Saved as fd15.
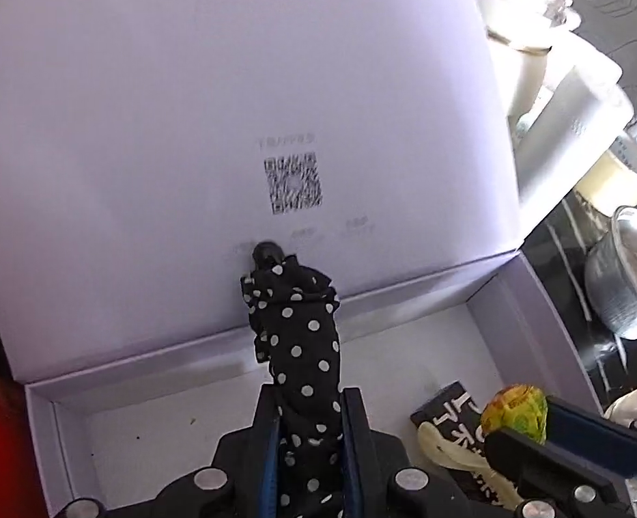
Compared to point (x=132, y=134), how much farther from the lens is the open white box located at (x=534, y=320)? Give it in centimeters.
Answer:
~6.4 centimetres
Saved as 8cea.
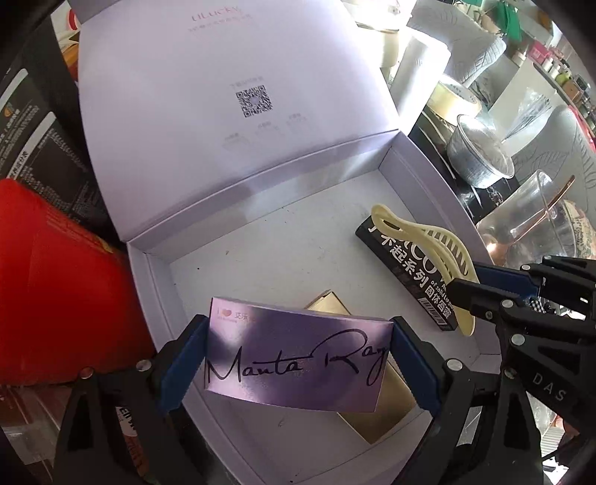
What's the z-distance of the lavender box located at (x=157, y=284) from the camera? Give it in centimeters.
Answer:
~13.1 centimetres
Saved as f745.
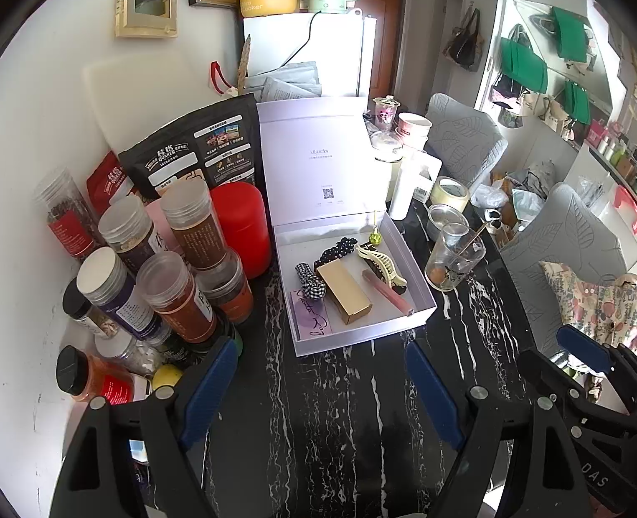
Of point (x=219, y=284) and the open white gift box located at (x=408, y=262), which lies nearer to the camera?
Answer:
point (x=219, y=284)
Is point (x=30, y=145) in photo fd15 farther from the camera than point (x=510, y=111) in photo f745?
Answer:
no
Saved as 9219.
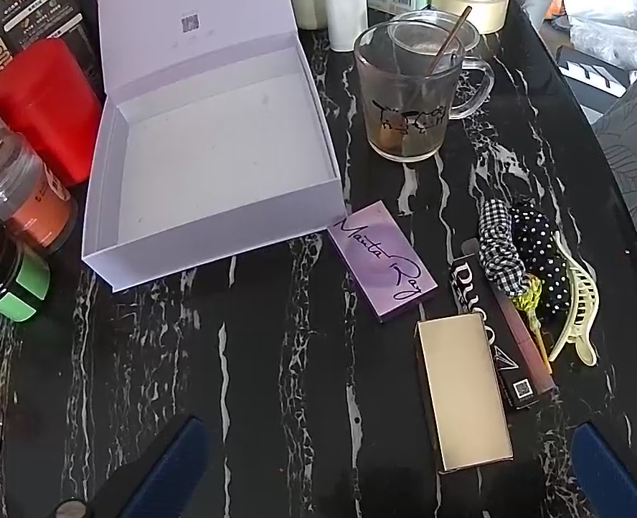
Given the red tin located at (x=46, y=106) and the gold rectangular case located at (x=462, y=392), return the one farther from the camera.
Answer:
the red tin
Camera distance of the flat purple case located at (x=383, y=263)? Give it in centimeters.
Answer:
~33.1 centimetres
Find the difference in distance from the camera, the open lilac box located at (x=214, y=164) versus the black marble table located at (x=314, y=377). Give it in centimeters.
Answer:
~11.2 centimetres
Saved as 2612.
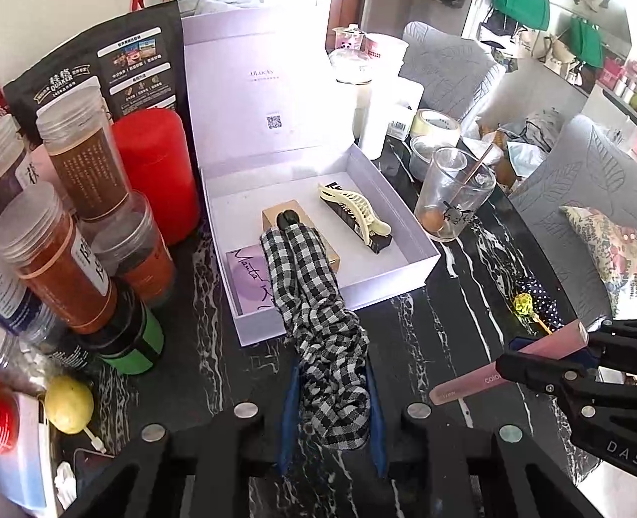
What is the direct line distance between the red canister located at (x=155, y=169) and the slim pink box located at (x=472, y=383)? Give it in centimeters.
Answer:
~33.3 centimetres
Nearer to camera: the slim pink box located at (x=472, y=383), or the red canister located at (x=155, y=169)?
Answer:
the slim pink box
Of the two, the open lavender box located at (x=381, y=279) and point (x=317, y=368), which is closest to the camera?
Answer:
point (x=317, y=368)
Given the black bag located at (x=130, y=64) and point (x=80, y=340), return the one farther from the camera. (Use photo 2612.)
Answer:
the black bag located at (x=130, y=64)
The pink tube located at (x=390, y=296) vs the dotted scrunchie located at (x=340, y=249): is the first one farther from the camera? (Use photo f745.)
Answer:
no
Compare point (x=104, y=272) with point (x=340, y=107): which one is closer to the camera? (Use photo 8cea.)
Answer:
point (x=104, y=272)
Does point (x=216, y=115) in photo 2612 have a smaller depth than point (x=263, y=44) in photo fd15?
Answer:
no
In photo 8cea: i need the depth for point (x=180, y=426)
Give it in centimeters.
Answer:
~13.0 centimetres
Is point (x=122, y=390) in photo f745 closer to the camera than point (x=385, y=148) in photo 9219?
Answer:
yes
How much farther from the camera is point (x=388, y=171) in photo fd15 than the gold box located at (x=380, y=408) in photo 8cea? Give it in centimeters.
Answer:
4.6 centimetres
